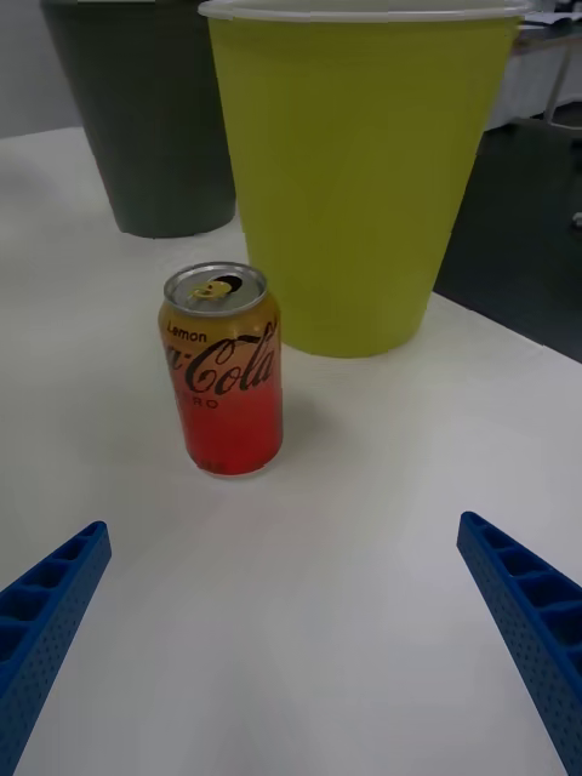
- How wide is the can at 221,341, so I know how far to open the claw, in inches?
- Something like 2.4in.
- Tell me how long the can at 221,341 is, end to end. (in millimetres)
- It's about 129mm long.
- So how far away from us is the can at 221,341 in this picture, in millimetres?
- It's about 234mm away.
